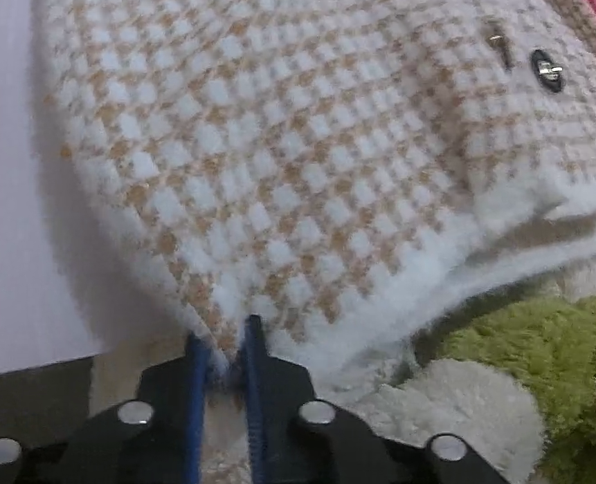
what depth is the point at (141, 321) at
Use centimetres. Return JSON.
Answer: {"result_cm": 12.7}
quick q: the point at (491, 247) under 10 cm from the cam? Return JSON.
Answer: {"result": false}
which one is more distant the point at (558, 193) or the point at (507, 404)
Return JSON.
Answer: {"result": "point at (558, 193)"}
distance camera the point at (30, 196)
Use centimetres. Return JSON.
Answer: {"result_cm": 12.6}
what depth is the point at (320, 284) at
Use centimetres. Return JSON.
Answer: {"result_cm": 12.4}
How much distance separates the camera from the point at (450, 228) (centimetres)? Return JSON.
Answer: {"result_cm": 14.7}
